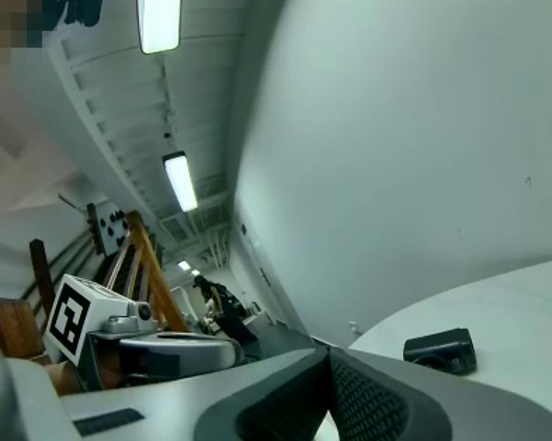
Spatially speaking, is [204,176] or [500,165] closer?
[500,165]

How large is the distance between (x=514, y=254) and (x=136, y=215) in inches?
124.49

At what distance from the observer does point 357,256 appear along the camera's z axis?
3.390 feet

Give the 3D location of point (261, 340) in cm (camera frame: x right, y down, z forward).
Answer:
(-33.0, 210.9, 347.5)

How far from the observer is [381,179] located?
737mm

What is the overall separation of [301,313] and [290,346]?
78.1 centimetres

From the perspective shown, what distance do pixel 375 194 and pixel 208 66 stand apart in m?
1.570

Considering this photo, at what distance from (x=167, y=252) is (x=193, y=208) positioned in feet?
6.650

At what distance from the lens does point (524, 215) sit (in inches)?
11.92

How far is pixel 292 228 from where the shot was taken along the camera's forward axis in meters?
1.660

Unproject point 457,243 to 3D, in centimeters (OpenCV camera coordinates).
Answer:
(56.5, 6.0, 50.9)

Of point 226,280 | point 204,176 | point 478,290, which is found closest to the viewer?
point 478,290

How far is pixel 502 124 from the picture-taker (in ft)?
1.016

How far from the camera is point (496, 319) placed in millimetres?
254

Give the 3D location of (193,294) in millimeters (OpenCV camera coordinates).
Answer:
(-1860, 1551, 4511)

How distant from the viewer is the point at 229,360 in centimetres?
17.5

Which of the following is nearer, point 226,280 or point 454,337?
point 454,337

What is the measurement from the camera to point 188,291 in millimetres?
4556

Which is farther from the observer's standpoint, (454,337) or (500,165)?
(500,165)

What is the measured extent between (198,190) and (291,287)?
1.977m

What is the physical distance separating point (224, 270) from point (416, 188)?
5068 mm

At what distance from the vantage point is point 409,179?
622mm

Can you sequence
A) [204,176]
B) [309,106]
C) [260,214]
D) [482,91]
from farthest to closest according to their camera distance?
[204,176] → [260,214] → [309,106] → [482,91]
